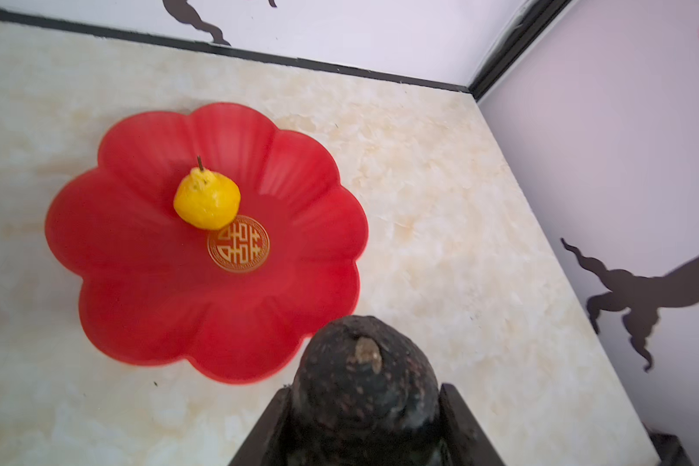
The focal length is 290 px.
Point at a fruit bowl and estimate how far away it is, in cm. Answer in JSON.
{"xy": [219, 300], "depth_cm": 27.3}
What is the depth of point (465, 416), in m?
0.080
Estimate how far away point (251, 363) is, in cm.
22.8
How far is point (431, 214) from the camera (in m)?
0.451
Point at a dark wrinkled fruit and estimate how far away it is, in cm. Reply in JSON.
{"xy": [363, 457], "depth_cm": 6.7}
